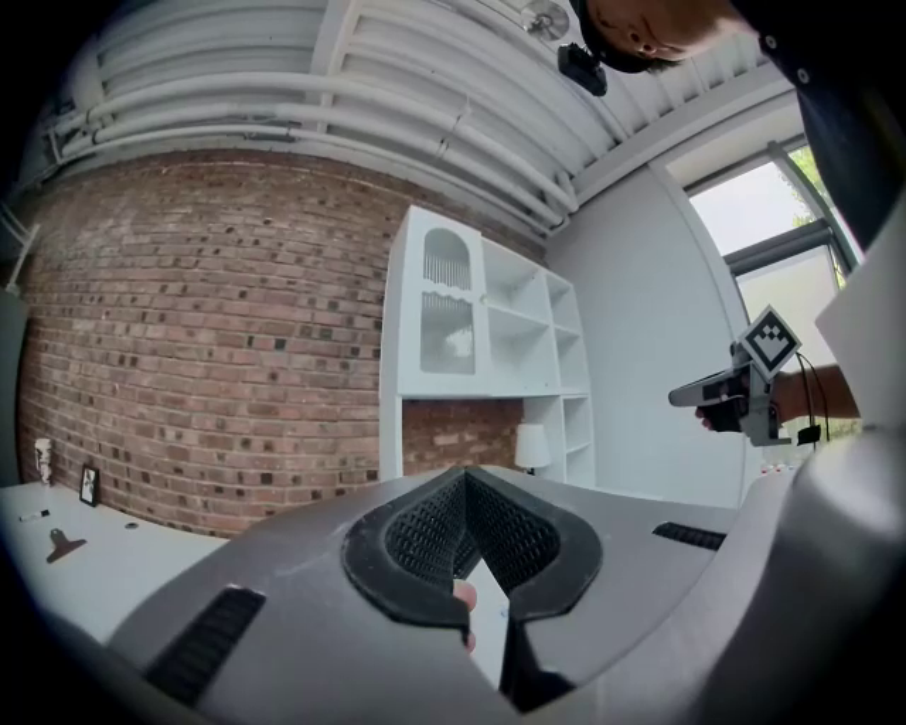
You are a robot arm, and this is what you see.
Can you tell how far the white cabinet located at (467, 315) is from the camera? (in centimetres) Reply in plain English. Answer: The estimated depth of the white cabinet located at (467, 315) from the camera is 68.5 centimetres.
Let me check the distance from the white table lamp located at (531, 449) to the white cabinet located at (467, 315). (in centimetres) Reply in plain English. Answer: A string stretched from the white table lamp located at (531, 449) to the white cabinet located at (467, 315) would measure 60.5 centimetres.
